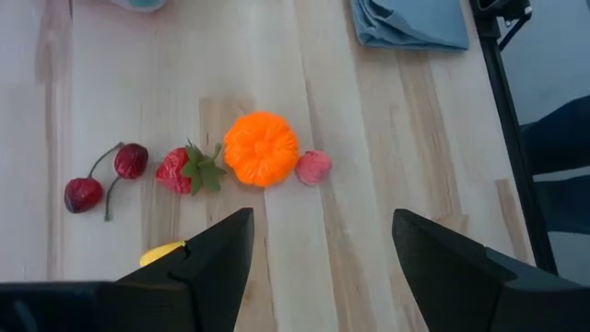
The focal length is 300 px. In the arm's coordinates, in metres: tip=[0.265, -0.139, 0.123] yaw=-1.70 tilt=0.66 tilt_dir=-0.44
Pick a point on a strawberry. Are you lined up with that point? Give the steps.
Strawberry: pixel (189, 171)
Spot straight below the gripper: (275, 237)
Offset right in the picture ≈ -0.061 m
Offset up in the picture ≈ 0.040 m
Picture right, in the arm's axes = (cos(yaw), sin(yaw)) = (cos(-1.70), sin(-1.70)) = (-0.129, -0.992)
Picture up, in the arm's axes = (-sin(yaw), cos(yaw)) = (0.992, -0.129)
Move = offset right × picture right + offset up × picture up = -0.061 × (-0.129, -0.992) + 0.040 × (0.992, -0.129) = (0.048, 0.055) m
Goal = tip + move = (0.265, -0.139) + (0.048, 0.055) = (0.313, -0.084) m
Distance to move = √(0.048² + 0.055²) = 0.073 m
Lined up (within 0.02 m)? 0.073 ≥ 0.02, so no
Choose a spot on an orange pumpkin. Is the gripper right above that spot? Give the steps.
Orange pumpkin: pixel (261, 138)
Spot straight below the gripper: (275, 237)
Offset right in the picture ≈ -0.016 m
Offset up in the picture ≈ 0.061 m
Picture right, in the arm's axes = (cos(yaw), sin(yaw)) = (cos(-1.70), sin(-1.70)) = (-0.129, -0.992)
Picture up, in the arm's axes = (-sin(yaw), cos(yaw)) = (0.992, -0.129)
Move = offset right × picture right + offset up × picture up = -0.016 × (-0.129, -0.992) + 0.061 × (0.992, -0.129) = (0.063, 0.008) m
Goal = tip + move = (0.265, -0.139) + (0.063, 0.008) = (0.328, -0.131) m
Distance to move = √(0.063² + 0.008²) = 0.064 m
Lined up (within 0.02 m)? 0.064 ≥ 0.02, so no
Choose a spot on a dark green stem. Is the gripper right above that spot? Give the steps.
Dark green stem: pixel (117, 147)
Spot straight below the gripper: (275, 237)
Offset right in the picture ≈ -0.116 m
Offset up in the picture ≈ 0.062 m
Picture right, in the arm's axes = (cos(yaw), sin(yaw)) = (cos(-1.70), sin(-1.70)) = (-0.129, -0.992)
Picture up, in the arm's axes = (-sin(yaw), cos(yaw)) = (0.992, -0.129)
Move = offset right × picture right + offset up × picture up = -0.116 × (-0.129, -0.992) + 0.062 × (0.992, -0.129) = (0.076, 0.107) m
Goal = tip + move = (0.265, -0.139) + (0.076, 0.107) = (0.341, -0.032) m
Distance to move = √(0.076² + 0.107²) = 0.131 m
Lined up (within 0.02 m)? 0.131 ≥ 0.02, so no
